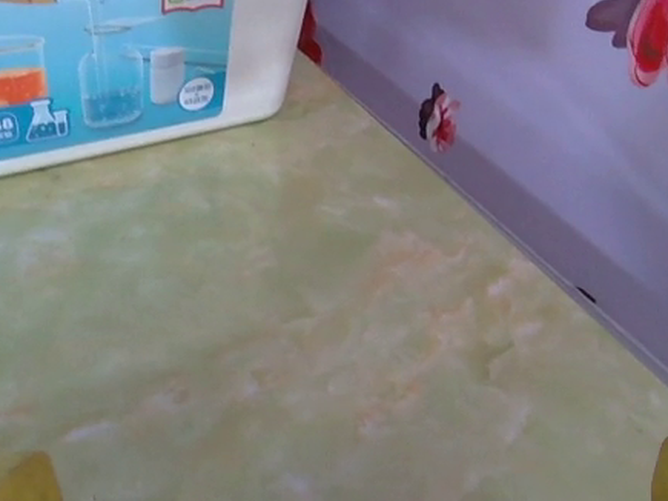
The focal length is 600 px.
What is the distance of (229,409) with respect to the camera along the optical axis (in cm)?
20.7

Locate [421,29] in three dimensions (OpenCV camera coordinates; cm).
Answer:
(6.0, -15.1, 40.6)

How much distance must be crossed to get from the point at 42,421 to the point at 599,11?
12.08 inches

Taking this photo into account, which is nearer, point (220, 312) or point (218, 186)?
point (220, 312)

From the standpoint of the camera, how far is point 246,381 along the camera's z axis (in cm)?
21.6

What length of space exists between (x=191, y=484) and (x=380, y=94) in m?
0.345

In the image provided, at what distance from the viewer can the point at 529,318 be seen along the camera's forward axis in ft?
0.863

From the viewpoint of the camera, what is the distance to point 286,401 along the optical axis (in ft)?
0.699

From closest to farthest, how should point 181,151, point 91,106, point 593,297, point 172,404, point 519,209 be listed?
point 172,404, point 91,106, point 181,151, point 593,297, point 519,209

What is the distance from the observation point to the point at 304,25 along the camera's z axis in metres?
0.514

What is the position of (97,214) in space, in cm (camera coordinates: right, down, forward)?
(-10.4, -1.6, 26.4)

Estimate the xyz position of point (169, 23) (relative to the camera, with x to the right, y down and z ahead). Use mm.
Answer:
(-71, -98, 256)

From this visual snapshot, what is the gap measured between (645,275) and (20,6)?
1.045ft

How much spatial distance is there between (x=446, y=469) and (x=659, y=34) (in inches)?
8.81

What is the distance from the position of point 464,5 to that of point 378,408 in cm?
26.7

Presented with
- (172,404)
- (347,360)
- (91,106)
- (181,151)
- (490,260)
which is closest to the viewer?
(172,404)

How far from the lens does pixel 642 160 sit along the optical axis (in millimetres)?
302

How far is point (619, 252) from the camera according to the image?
329 mm

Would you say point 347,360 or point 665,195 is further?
point 665,195

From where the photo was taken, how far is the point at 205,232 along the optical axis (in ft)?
0.878

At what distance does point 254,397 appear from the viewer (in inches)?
8.34

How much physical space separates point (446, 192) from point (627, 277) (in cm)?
11.3

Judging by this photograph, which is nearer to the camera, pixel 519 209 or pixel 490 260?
pixel 490 260
